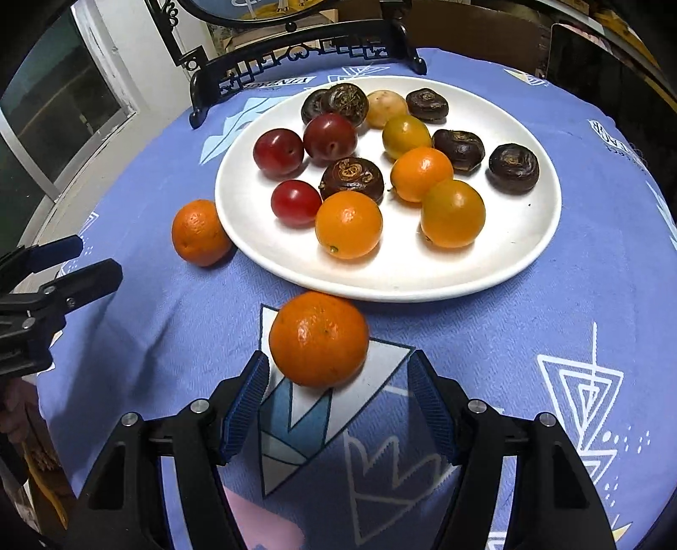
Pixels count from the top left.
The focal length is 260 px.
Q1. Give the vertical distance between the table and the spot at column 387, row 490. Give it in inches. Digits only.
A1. 0.0

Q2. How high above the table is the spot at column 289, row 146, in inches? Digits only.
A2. 1.4

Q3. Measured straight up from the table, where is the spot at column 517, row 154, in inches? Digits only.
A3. 1.3

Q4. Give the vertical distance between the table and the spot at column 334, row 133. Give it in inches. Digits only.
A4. 1.4

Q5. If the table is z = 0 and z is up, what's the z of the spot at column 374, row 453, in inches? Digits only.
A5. 0.0

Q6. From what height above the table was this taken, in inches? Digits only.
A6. 5.2

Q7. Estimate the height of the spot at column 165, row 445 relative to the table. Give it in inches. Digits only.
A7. 2.6

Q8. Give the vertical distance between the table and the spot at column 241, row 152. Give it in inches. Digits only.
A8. 1.2

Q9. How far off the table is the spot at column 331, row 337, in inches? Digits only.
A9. 1.3

